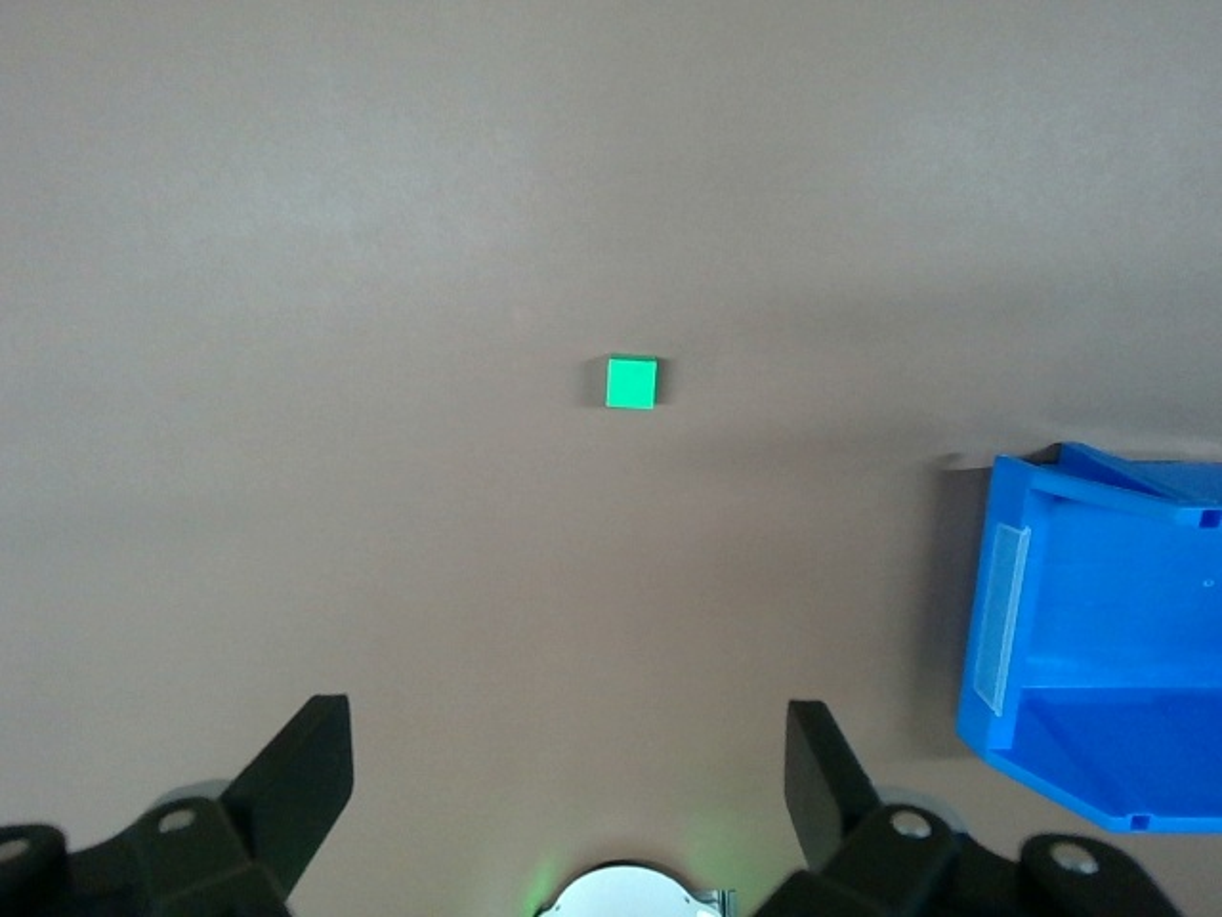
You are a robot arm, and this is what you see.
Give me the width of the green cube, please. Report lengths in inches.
1.4 inches
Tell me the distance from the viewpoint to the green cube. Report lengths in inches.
21.4 inches
